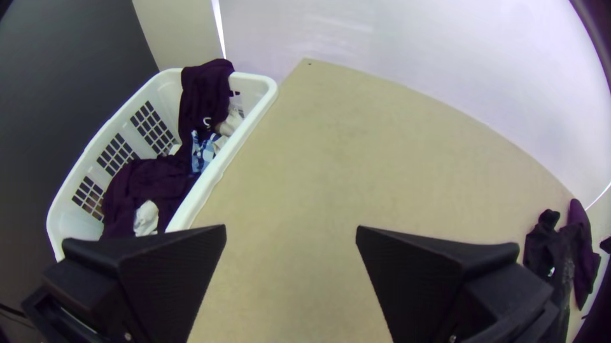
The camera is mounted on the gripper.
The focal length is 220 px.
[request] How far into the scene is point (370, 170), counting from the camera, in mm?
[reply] 305
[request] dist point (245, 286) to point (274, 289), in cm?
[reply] 3.4
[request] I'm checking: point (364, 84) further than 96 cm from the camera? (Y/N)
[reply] N
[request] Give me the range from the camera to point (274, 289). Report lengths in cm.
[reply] 22.7
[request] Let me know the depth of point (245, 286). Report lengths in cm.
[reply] 22.9
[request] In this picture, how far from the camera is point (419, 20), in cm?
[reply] 35.5
